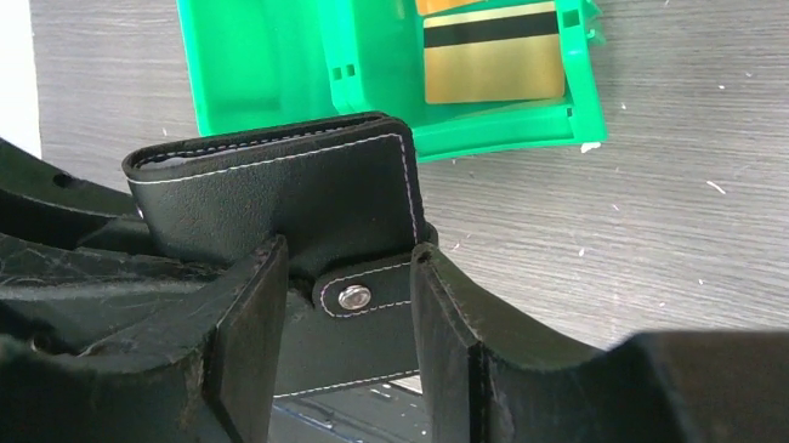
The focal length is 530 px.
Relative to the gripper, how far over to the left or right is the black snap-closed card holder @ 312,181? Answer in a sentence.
Seen from the wrist camera, the black snap-closed card holder @ 312,181 is offset from the fingertips by 0.009 m left.
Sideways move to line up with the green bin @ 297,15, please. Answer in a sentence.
With respect to the gripper tips, the lateral displacement of the green bin @ 297,15 is 0.040 m left.
